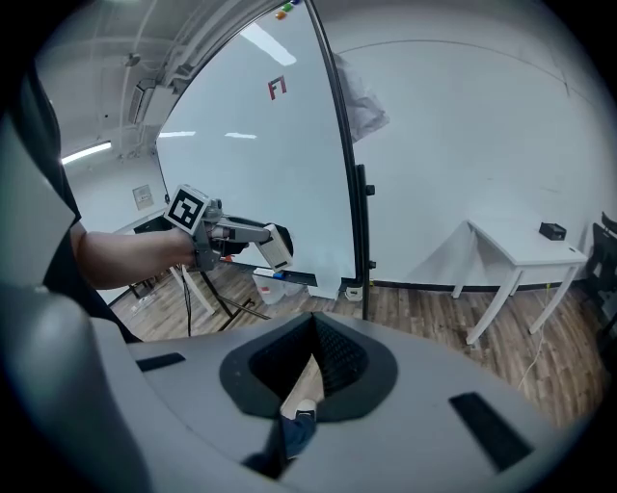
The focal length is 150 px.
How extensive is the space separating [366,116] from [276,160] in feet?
0.822

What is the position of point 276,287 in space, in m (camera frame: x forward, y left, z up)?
(1.512, 0.378, -0.483)

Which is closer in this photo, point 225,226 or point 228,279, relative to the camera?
point 225,226

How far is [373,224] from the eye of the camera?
3.877 ft

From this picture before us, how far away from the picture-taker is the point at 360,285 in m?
0.439

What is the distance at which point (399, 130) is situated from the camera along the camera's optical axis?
0.768 meters

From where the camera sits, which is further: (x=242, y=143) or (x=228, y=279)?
(x=228, y=279)

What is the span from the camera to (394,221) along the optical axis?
1091 mm

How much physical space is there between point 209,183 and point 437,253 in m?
1.646

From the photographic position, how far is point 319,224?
1.298 ft

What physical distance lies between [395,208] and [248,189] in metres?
1.067

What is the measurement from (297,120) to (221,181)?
367mm

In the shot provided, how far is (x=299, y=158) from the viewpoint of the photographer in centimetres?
33.1

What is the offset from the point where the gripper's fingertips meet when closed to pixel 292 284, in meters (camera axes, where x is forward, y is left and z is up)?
(1.535, 0.208, -0.432)

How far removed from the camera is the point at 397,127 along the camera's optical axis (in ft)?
2.503

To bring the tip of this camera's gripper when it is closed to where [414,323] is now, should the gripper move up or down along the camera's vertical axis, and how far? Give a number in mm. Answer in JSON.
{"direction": "down", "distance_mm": 626}

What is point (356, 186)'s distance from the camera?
308mm

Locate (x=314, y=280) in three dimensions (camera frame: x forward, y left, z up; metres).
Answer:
(0.465, -0.012, -0.124)

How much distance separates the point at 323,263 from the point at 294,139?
0.332 m

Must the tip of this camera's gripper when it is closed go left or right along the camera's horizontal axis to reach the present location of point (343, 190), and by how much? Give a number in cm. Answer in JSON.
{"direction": "right", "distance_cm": 8.4}

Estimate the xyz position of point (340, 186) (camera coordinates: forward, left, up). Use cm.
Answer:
(32.6, -7.0, 13.4)

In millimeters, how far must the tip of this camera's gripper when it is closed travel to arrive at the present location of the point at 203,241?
221

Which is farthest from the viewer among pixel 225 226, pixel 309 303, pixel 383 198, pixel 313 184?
pixel 309 303

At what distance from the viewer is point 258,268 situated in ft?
1.934

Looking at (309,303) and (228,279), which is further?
(228,279)

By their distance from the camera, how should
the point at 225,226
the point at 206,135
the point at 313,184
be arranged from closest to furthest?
the point at 225,226
the point at 313,184
the point at 206,135

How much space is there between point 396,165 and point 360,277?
3.120 ft
